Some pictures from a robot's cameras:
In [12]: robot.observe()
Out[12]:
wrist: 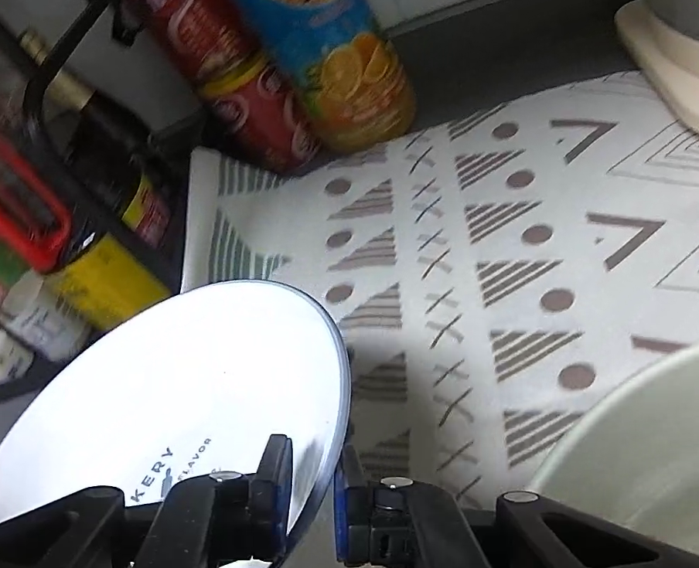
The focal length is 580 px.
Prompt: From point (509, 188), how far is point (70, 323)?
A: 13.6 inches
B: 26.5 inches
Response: A: 13.6 inches

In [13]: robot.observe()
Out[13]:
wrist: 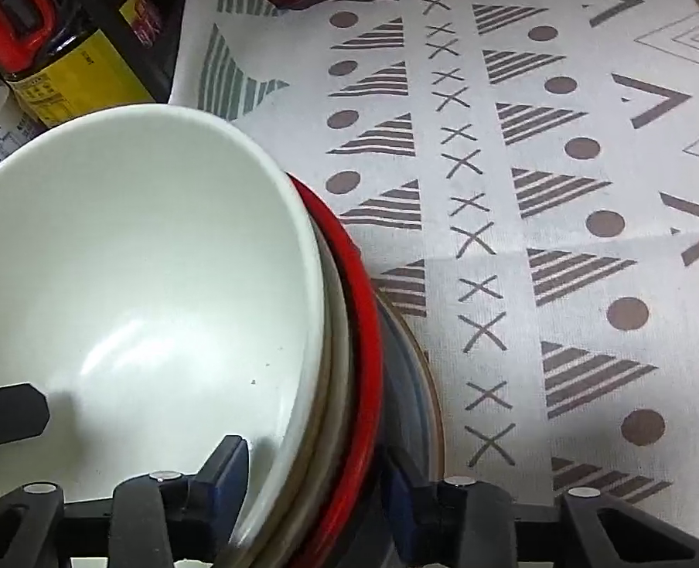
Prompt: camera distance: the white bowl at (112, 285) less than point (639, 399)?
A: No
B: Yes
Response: B: Yes

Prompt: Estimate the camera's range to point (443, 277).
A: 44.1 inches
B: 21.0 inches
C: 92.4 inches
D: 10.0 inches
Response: D: 10.0 inches

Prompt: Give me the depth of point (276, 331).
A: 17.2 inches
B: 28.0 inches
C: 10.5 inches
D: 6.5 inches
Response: D: 6.5 inches

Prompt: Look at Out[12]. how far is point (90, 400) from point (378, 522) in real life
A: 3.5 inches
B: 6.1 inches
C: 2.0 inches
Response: B: 6.1 inches

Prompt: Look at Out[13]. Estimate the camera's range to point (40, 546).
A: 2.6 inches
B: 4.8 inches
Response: A: 2.6 inches

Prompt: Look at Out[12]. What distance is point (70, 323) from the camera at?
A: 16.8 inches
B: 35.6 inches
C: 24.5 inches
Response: A: 16.8 inches

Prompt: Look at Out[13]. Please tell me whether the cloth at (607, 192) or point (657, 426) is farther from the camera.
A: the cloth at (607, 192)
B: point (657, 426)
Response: A: the cloth at (607, 192)

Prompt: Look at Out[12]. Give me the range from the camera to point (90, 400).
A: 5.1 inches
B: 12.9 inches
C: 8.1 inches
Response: C: 8.1 inches

